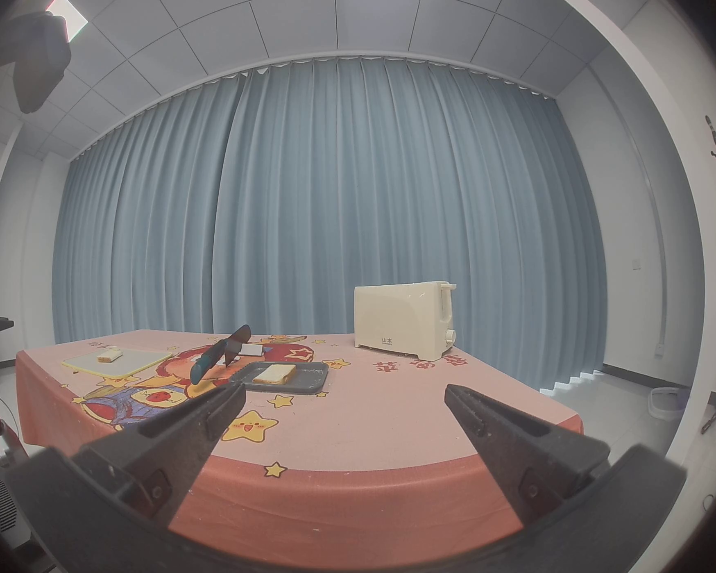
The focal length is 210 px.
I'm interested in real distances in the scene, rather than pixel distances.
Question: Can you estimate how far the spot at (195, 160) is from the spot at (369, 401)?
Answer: Roughly 72.7 in.

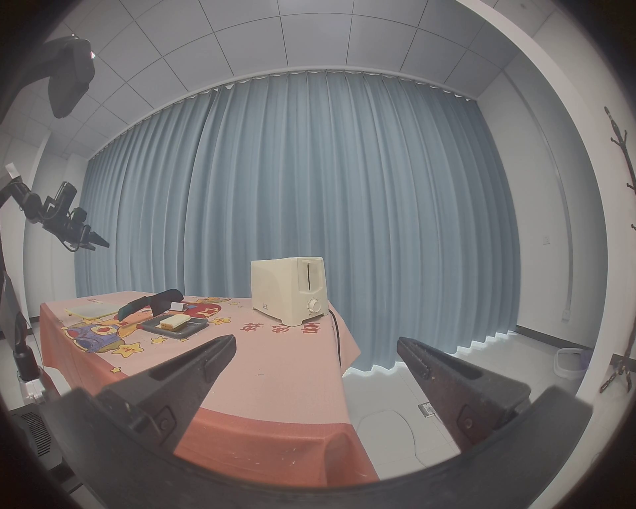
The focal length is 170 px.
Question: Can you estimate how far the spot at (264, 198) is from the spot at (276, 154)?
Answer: Roughly 15.5 in.

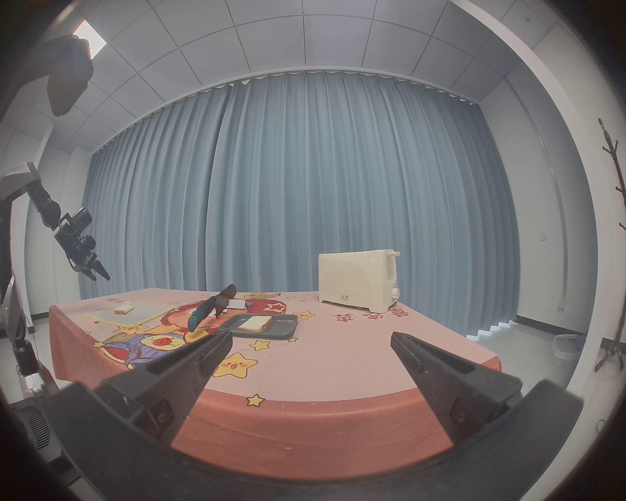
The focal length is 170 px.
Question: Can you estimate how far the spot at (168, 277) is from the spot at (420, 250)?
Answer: Roughly 85.1 in.

